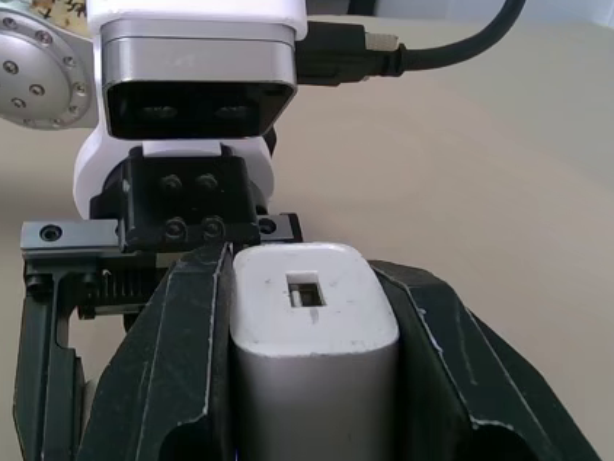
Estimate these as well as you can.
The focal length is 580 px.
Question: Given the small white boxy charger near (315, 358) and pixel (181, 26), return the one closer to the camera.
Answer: The small white boxy charger near (315, 358).

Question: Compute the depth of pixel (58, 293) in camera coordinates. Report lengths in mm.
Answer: 144 millimeters.

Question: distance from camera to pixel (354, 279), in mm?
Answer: 84 millimeters.

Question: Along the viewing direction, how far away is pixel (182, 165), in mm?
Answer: 163 millimeters.

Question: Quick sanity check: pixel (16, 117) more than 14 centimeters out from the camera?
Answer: Yep.

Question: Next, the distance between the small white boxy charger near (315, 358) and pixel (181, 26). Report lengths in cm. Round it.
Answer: 8 centimeters.

